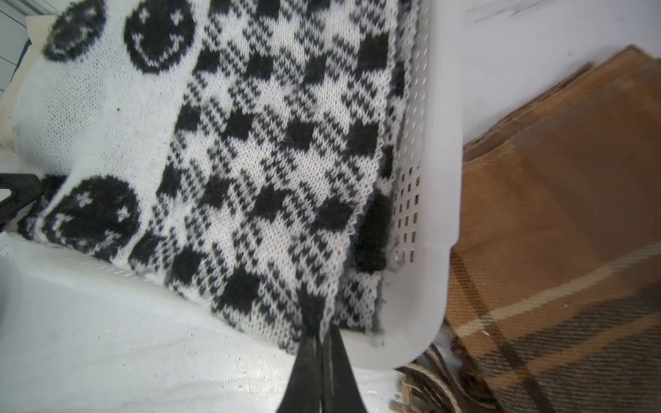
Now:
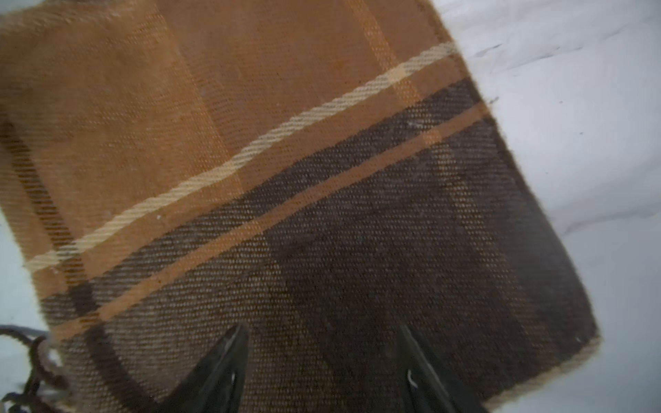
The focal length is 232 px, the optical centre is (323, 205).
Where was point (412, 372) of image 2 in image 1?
on the gripper
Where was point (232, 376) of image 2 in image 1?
on the gripper
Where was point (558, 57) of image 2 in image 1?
out of view
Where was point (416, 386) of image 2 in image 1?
on the gripper
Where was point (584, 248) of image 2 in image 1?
out of view
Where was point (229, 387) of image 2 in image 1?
on the gripper
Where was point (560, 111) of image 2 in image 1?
out of view
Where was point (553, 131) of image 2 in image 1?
out of view
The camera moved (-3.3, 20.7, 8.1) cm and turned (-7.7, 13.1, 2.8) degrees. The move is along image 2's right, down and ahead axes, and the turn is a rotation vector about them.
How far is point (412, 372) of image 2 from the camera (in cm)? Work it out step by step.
In image 1: it moves with the camera, so can't triangulate
Depth by eye: about 8.4 cm
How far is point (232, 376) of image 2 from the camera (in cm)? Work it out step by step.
In image 1: it moves with the camera, so can't triangulate
Depth by eye: about 8.0 cm
